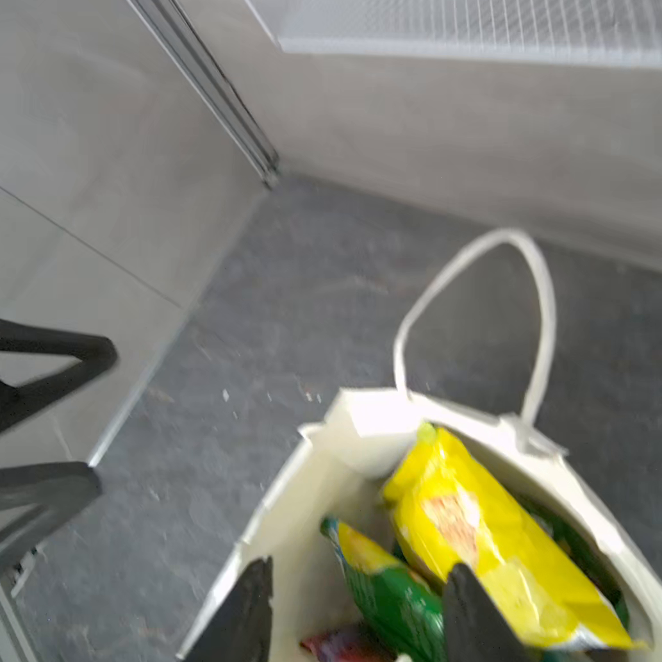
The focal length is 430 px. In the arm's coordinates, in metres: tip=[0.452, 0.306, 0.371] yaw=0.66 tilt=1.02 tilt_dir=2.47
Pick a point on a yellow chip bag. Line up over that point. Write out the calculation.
Yellow chip bag: pixel (455, 514)
Spot straight below the gripper: (495, 587)
Gap right in the image ≈ 0.000 m
Gap up in the image ≈ 0.032 m
Image right, in the arm's axes = (cos(yaw), sin(yaw)) = (cos(0.66), sin(0.66)) = (0.790, 0.613)
Image up, in the arm's axes = (-sin(yaw), cos(yaw)) = (-0.613, 0.790)
Move = gap right · image right + gap up · image up = 0.000 · (0.790, 0.613) + 0.032 · (-0.613, 0.790) = (-0.020, 0.025) m
Target = tip + move = (0.452, 0.306) + (-0.020, 0.025) = (0.432, 0.331) m
Distance to move = √((-0.020)² + 0.025²) = 0.032 m
Lined up to begin with (within 0.02 m)? 0.032 ≥ 0.02, so no
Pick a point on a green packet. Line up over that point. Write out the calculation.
Green packet: pixel (395, 600)
Spot straight below the gripper: (495, 587)
Gap right in the image ≈ -0.050 m
Gap up in the image ≈ -0.007 m
Image right, in the arm's axes = (cos(yaw), sin(yaw)) = (cos(0.66), sin(0.66)) = (0.790, 0.613)
Image up, in the arm's axes = (-sin(yaw), cos(yaw)) = (-0.613, 0.790)
Move = gap right · image right + gap up · image up = -0.050 · (0.790, 0.613) + (-0.007) · (-0.613, 0.790) = (-0.035, -0.036) m
Target = tip + move = (0.452, 0.306) + (-0.035, -0.036) = (0.417, 0.270) m
Distance to move = √((-0.035)² + (-0.036)²) = 0.050 m
Lined up to begin with (within 0.02 m)? 0.050 ≥ 0.02, so no
